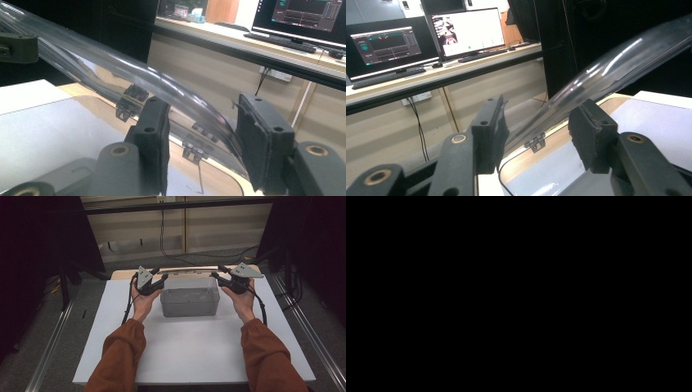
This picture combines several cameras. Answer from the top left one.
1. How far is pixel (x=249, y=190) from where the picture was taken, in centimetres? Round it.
36 centimetres
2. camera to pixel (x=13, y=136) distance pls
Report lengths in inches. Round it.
10 inches
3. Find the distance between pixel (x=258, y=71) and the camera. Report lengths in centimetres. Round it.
129 centimetres
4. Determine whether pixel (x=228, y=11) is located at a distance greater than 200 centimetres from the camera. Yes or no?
Yes
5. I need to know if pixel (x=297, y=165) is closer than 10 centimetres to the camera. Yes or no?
Yes
